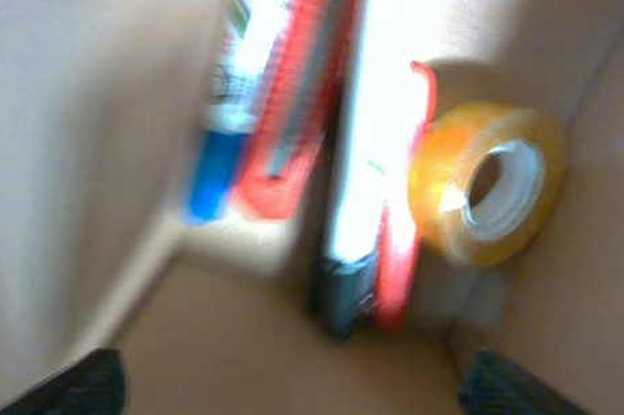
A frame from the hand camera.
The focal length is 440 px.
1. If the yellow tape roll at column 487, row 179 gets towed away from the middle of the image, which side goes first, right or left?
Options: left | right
right
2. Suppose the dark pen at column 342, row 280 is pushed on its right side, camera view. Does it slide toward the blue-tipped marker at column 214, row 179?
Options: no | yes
yes
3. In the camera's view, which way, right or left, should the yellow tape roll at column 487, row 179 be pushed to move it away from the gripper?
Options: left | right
right
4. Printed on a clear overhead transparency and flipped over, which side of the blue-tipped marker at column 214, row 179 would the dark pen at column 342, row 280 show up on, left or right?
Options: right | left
left
